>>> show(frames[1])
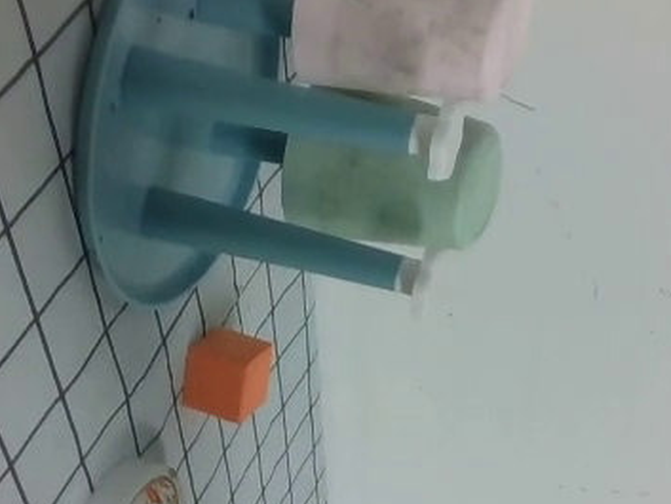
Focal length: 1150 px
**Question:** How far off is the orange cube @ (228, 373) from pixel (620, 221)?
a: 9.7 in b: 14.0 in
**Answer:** a

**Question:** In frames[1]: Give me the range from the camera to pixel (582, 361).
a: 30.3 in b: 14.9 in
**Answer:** a

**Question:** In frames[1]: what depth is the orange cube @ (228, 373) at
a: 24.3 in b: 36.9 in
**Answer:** a

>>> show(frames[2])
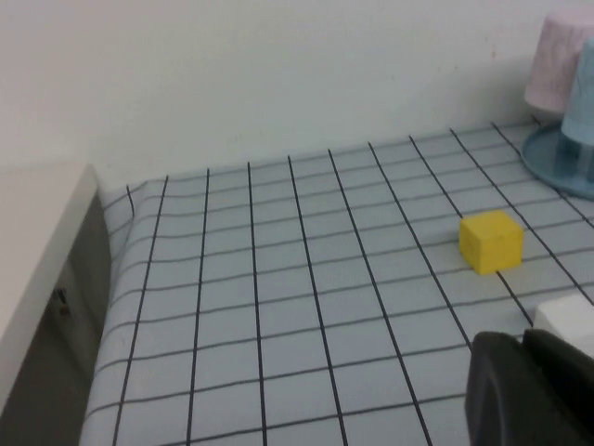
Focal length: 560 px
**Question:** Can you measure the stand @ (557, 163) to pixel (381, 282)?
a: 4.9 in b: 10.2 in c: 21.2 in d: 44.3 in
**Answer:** b

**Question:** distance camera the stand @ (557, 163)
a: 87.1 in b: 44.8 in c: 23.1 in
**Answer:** c

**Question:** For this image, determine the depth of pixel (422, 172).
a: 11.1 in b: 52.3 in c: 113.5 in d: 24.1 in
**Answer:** d

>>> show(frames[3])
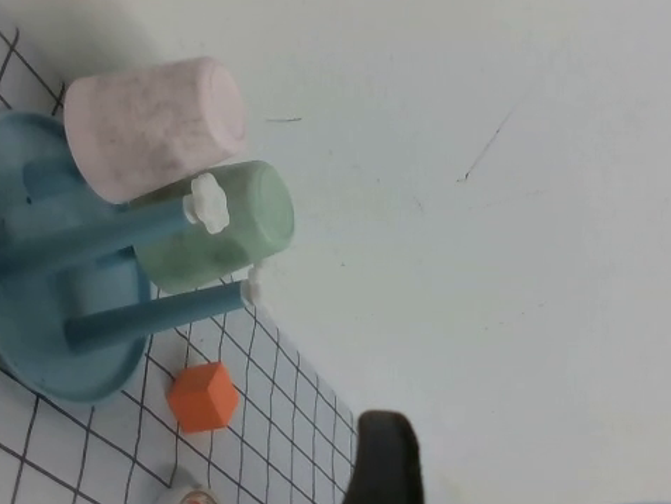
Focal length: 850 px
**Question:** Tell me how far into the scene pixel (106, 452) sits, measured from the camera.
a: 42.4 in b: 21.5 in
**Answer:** b

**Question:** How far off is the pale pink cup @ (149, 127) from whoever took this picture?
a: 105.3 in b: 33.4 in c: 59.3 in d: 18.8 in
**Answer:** d

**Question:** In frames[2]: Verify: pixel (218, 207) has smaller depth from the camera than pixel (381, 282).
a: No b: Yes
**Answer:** a

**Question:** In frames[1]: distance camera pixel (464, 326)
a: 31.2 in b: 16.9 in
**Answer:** a

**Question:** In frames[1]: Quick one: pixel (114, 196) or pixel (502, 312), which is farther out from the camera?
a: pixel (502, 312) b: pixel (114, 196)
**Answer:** a

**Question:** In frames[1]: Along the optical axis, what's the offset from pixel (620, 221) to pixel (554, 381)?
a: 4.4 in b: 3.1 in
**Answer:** a

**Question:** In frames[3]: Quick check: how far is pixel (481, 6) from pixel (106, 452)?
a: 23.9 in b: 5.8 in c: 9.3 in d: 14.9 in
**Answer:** d

